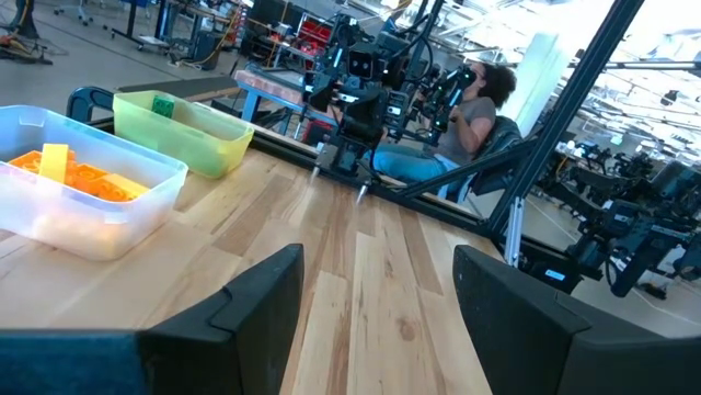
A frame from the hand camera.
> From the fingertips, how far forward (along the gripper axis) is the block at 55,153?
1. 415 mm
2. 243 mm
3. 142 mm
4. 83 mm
2
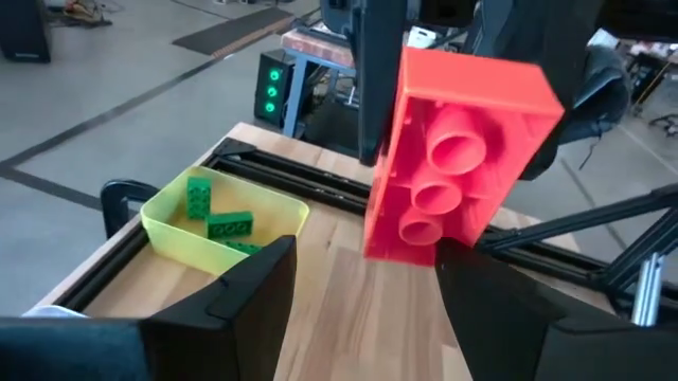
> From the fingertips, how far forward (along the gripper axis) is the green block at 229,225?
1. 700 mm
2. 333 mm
2
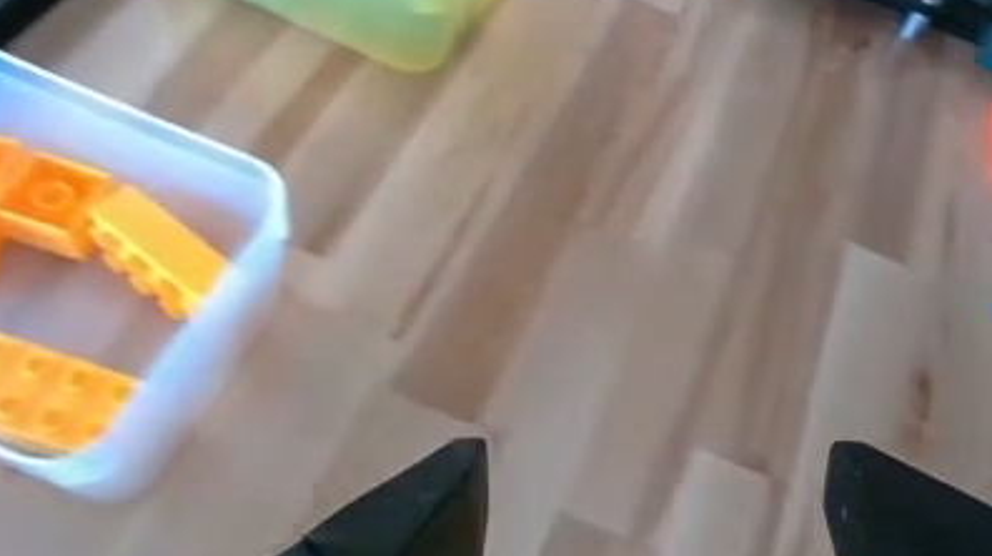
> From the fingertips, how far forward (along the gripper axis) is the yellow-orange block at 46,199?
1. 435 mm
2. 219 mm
2
